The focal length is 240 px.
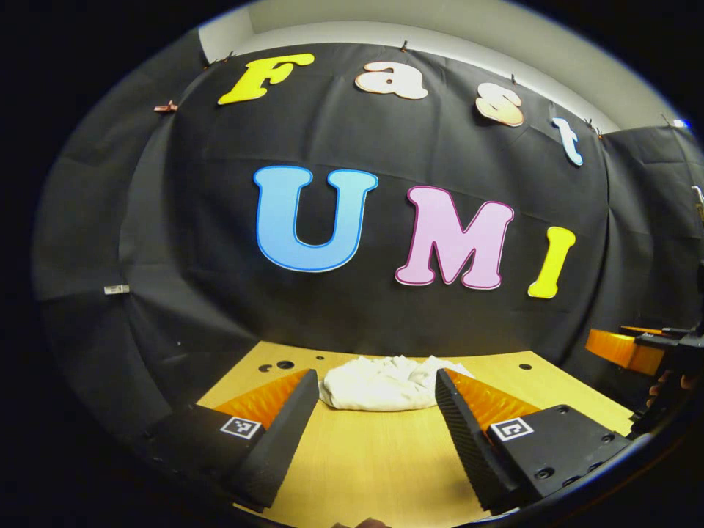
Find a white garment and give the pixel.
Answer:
(380,383)

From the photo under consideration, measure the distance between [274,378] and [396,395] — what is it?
32.7 cm

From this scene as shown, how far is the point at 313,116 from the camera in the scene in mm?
547

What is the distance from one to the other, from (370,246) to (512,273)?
18.31 inches

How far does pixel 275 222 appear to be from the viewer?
608mm

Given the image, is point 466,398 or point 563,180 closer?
point 466,398

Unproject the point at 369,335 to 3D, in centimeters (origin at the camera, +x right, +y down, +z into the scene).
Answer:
(5.1, 25.5, 70.5)

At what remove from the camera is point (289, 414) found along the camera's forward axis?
0.085 m

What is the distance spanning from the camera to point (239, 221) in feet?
2.014

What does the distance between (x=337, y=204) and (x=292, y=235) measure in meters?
0.152

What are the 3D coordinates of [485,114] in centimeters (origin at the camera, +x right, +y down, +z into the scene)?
(40.5, -55.9, 51.9)

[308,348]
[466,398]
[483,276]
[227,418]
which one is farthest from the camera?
[308,348]

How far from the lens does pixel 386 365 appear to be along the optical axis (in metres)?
0.645

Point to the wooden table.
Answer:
[380, 462]

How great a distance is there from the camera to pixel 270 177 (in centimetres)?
58.1

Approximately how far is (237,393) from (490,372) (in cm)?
72.9

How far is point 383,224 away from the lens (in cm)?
61.0

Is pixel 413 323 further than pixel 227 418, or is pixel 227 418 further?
pixel 413 323

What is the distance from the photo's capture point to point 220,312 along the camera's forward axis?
2.281 ft
